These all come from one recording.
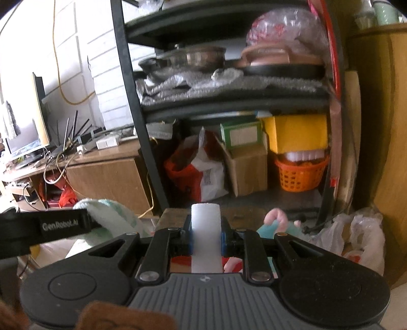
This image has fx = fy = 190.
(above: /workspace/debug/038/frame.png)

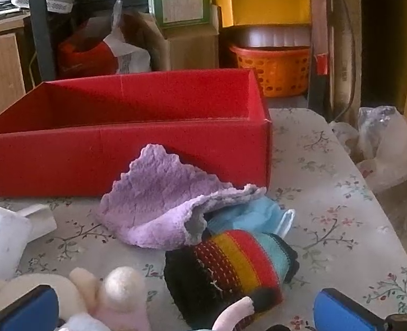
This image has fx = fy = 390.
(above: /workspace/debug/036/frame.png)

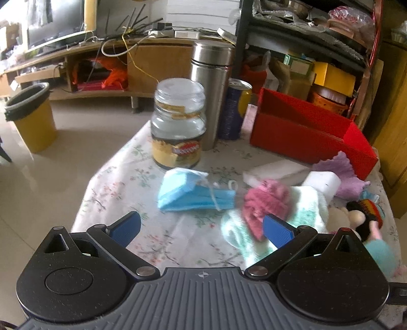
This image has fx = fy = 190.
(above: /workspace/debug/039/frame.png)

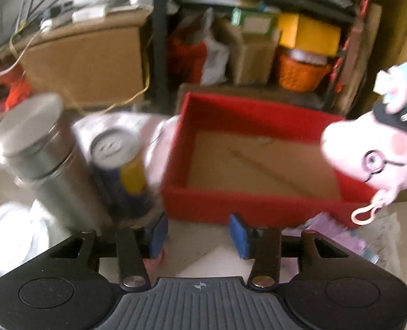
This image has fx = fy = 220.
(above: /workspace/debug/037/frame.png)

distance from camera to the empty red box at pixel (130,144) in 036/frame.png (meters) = 0.33
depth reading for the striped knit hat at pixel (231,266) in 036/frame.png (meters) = 0.24
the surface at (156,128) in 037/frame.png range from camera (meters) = 0.37
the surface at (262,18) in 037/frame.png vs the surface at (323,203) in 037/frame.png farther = surface at (262,18) in 037/frame.png
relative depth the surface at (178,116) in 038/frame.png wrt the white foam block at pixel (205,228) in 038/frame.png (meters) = 0.38
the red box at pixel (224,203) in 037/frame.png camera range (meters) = 0.22
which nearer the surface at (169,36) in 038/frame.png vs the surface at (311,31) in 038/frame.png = surface at (311,31) in 038/frame.png
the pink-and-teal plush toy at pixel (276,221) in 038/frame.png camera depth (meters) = 0.19
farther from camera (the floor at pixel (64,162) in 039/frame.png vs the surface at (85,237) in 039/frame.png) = floor at pixel (64,162) in 039/frame.png
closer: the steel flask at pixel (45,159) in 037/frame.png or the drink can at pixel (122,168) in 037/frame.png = steel flask
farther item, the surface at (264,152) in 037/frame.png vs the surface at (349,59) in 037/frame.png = surface at (349,59) in 037/frame.png
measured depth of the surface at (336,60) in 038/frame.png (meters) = 0.31
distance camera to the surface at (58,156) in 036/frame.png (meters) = 0.34
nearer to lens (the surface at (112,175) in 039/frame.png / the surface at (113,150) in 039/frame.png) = surface at (112,175) in 039/frame.png
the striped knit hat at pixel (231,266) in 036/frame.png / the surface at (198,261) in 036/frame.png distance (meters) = 0.02
